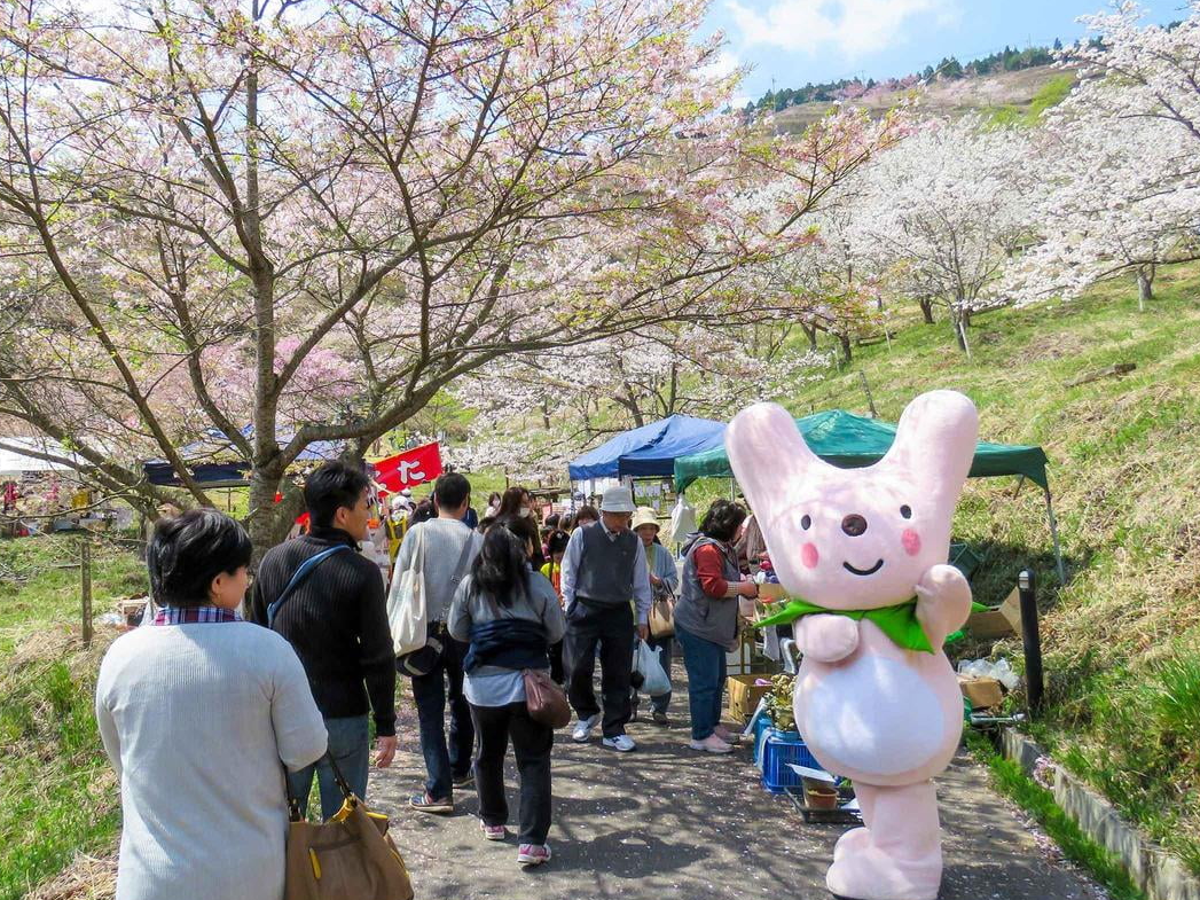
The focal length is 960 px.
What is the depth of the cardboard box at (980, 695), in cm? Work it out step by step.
Edge pixels: (961, 692), (1003, 692)
Physical span ≈ 28.1 cm
Apparent span = 1003 − 961 = 42 px
Depth = focal length × physical span / apparent span = 960 × 28.1 / 42 = 642.3 cm
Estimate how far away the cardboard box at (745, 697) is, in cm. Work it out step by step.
Edge pixels: (746, 675), (746, 725)
Physical span ≈ 37.3 cm
Apparent span = 725 − 675 = 50 px
Depth = focal length × physical span / apparent span = 960 × 37.3 / 50 = 716.2 cm
